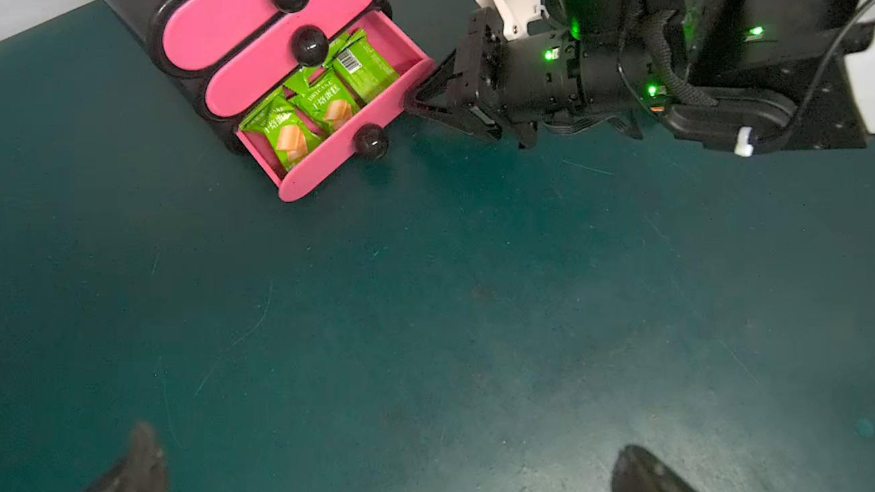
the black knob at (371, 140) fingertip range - 31.8 centimeters
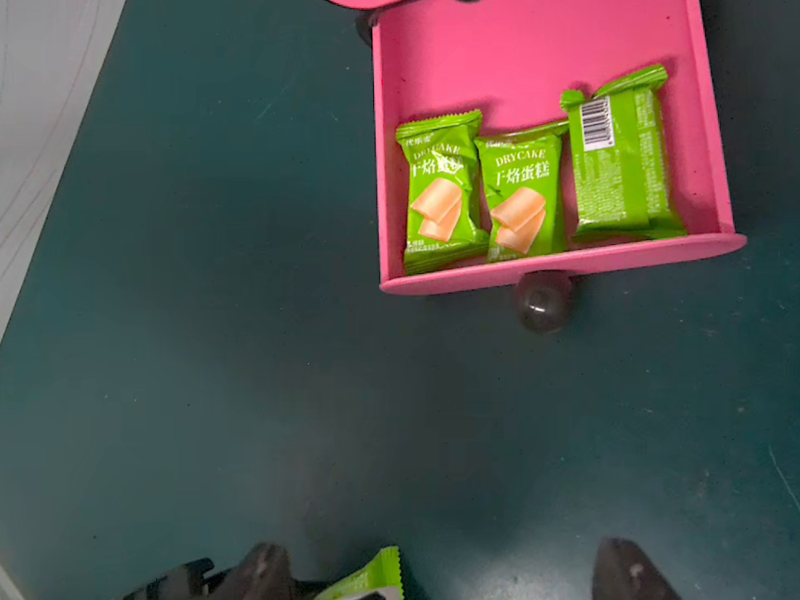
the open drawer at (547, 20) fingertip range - 26.8 centimeters
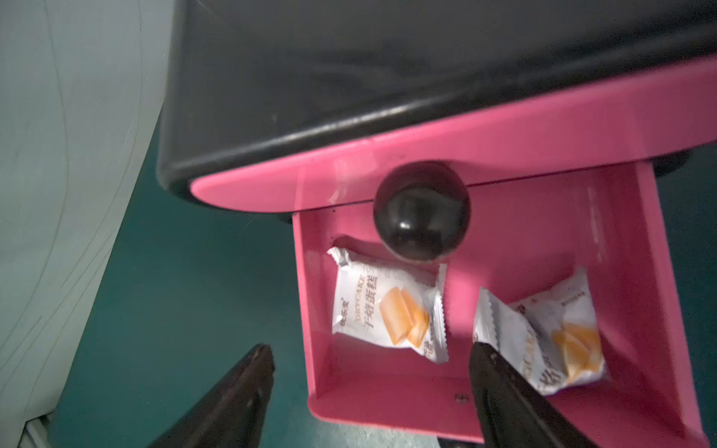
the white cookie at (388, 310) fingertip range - 4.9 centimeters
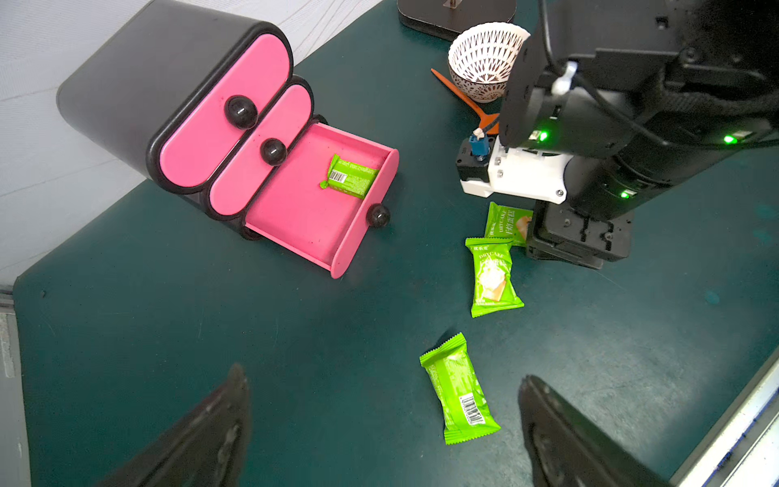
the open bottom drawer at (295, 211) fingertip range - 31.3 centimeters
